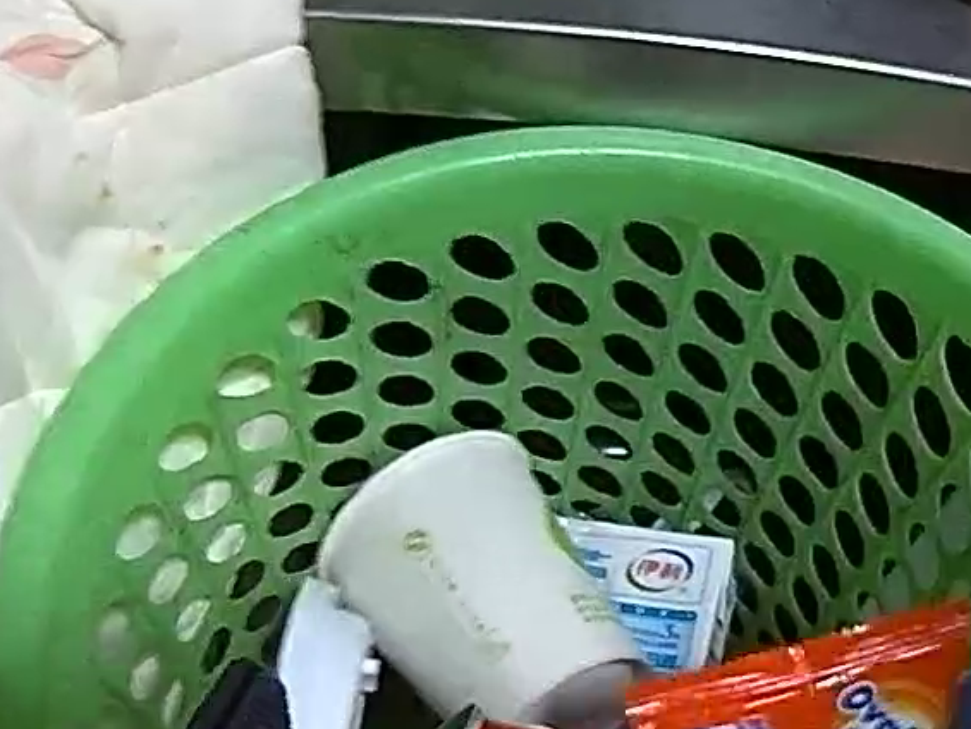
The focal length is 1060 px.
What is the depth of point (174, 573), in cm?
23.2
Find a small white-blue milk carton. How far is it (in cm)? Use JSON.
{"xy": [662, 587], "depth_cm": 33.3}
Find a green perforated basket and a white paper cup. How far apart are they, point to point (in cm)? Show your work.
Green perforated basket: pixel (612, 219), depth: about 27.5 cm
White paper cup: pixel (476, 563), depth: about 28.0 cm
Offset across the image: about 9.8 cm
Depth offset = 28.0 - 27.5 = 0.5 cm
Straight-line distance = sqrt(offset across the image^2 + depth offset^2) = sqrt(9.8^2 + 0.5^2) = 9.8 cm
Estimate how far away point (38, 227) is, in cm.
19.9
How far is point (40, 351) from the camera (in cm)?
20.0
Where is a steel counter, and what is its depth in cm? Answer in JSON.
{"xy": [784, 47], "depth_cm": 26.0}
